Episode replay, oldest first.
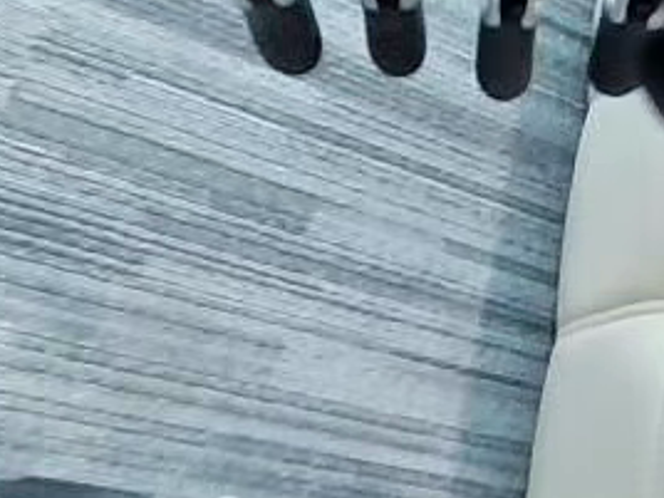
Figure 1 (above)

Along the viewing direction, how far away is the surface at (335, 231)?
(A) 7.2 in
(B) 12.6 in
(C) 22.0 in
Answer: (C) 22.0 in
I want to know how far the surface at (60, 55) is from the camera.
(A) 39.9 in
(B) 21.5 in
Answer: (B) 21.5 in
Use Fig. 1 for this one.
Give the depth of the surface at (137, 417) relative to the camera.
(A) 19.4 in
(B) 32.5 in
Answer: (A) 19.4 in
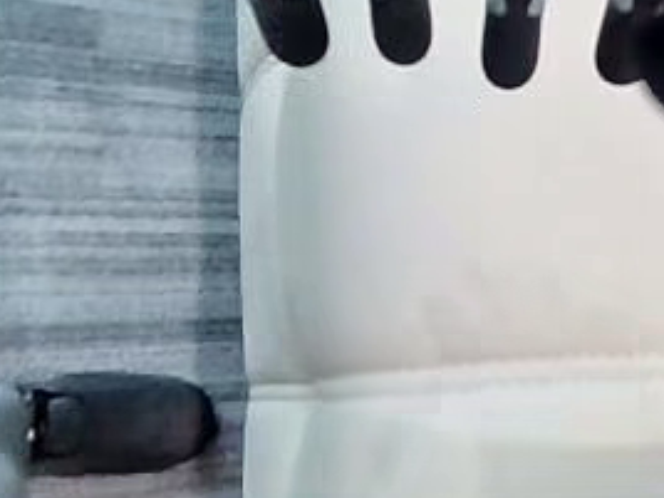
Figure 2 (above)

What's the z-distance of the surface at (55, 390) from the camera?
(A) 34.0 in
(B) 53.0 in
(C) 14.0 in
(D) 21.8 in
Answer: (D) 21.8 in
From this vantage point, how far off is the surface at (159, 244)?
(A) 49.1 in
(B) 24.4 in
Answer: (B) 24.4 in
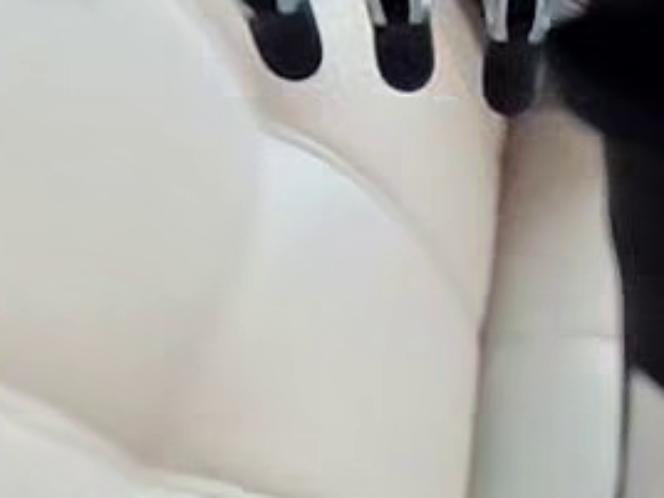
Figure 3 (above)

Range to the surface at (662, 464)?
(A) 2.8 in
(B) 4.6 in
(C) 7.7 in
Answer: (A) 2.8 in
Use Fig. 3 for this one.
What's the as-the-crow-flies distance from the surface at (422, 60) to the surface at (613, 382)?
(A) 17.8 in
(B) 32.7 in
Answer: (A) 17.8 in
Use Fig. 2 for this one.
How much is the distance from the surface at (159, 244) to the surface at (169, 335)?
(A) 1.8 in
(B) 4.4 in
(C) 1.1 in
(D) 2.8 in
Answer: (D) 2.8 in
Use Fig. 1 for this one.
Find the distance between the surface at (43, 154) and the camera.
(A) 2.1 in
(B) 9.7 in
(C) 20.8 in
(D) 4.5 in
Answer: (C) 20.8 in
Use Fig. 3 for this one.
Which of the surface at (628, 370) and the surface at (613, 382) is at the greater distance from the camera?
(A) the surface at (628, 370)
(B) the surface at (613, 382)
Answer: (B) the surface at (613, 382)
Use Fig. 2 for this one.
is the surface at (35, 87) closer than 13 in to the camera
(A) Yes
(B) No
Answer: (B) No
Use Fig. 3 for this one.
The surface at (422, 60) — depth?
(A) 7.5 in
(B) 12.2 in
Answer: (A) 7.5 in
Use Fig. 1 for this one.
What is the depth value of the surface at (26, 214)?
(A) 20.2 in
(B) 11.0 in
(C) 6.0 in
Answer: (A) 20.2 in
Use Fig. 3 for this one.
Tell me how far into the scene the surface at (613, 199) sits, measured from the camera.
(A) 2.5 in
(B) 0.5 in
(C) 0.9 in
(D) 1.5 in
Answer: (A) 2.5 in
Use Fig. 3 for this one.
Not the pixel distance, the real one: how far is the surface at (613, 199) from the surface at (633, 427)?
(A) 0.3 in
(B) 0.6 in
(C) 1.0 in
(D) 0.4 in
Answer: (C) 1.0 in
